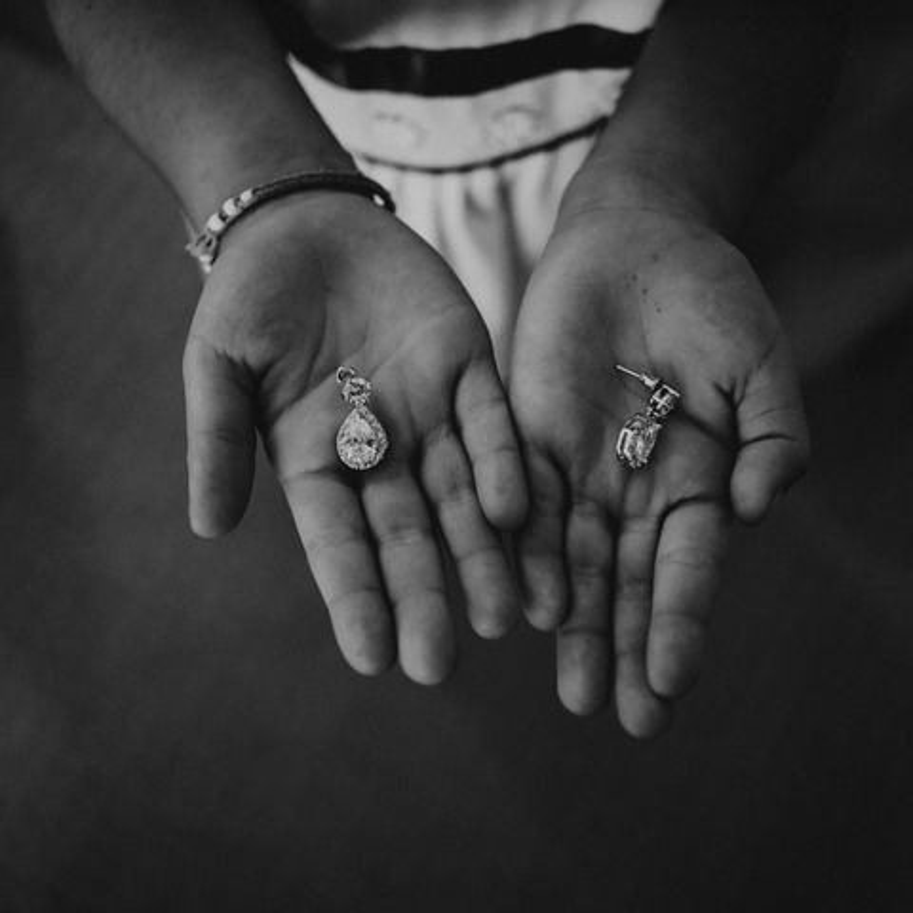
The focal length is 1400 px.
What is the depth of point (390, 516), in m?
0.379
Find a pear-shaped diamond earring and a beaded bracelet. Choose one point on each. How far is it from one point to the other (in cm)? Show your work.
Pear-shaped diamond earring: at (645, 421), depth: about 39.5 cm
Beaded bracelet: at (274, 191), depth: about 40.6 cm
Difference across the image: about 12.6 cm
Depth difference = 40.6 - 39.5 = 1.1 cm
Distance = sqrt(difference across the image^2 + depth difference^2) = sqrt(12.6^2 + 1.1^2) = 12.6 cm
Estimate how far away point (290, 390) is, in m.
0.388
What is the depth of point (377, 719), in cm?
55.7
